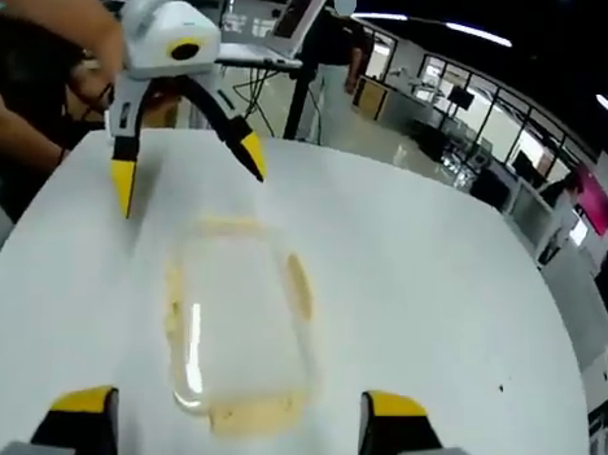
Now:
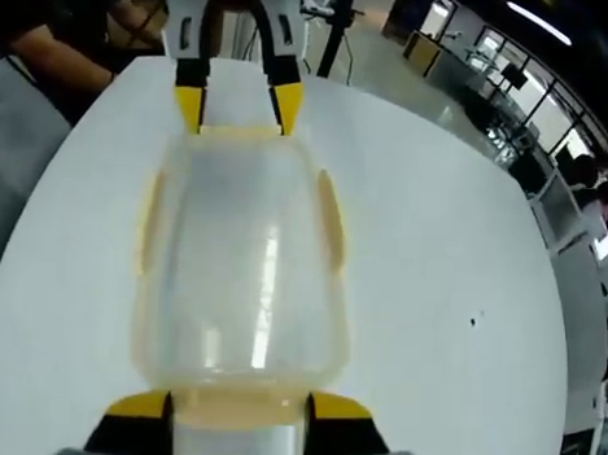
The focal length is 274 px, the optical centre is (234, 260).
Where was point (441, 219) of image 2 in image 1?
[450, 283]
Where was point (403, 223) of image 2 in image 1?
[419, 304]
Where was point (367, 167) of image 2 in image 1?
[369, 244]
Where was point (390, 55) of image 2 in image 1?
[341, 105]
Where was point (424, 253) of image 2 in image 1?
[445, 331]
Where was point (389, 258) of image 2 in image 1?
[415, 353]
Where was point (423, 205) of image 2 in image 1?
[431, 273]
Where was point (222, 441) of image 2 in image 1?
out of view
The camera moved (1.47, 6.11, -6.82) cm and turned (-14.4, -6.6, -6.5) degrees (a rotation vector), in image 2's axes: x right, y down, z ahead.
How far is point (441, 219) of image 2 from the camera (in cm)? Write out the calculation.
Match in image 1: (450, 283)
Lens distortion: too large to triangulate
Depth by eye ≈ 32.9 cm
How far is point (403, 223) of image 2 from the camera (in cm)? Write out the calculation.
Match in image 1: (419, 304)
Lens distortion: too large to triangulate
Depth by eye ≈ 30.9 cm
